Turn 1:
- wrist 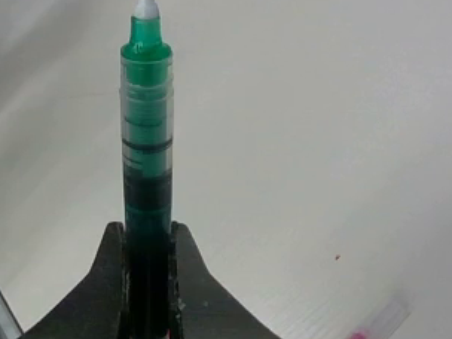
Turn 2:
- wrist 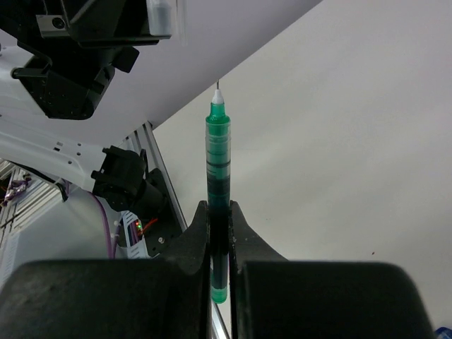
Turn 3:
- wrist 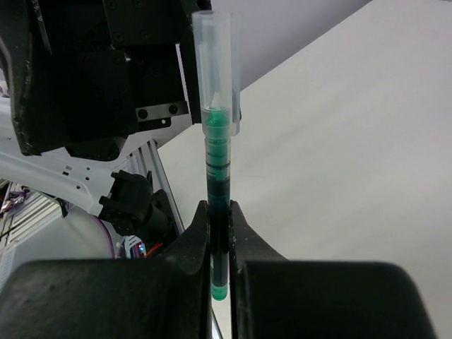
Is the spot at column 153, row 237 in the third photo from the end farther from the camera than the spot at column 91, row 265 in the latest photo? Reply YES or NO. YES
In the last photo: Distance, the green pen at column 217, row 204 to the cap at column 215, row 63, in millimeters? Roughly 57 millimeters
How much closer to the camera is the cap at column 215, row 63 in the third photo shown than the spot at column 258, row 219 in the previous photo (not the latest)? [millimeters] 337 millimeters
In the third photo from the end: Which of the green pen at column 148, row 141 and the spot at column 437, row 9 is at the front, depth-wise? The green pen at column 148, row 141
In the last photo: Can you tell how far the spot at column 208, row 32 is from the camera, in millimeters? Roughly 82 millimeters
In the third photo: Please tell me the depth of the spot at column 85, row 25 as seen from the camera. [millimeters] Roughly 152 millimeters
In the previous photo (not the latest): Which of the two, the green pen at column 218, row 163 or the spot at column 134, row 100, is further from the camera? The spot at column 134, row 100
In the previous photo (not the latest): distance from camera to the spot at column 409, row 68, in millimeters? Roughly 445 millimeters
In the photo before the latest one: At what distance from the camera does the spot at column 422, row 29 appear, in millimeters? Roughly 478 millimeters
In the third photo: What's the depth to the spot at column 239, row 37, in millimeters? Roughly 649 millimeters
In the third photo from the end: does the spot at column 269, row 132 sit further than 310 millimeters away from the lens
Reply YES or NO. YES
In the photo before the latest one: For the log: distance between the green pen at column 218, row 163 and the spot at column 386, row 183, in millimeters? Roughly 333 millimeters
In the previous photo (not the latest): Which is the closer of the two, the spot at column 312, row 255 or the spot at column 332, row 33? The spot at column 312, row 255
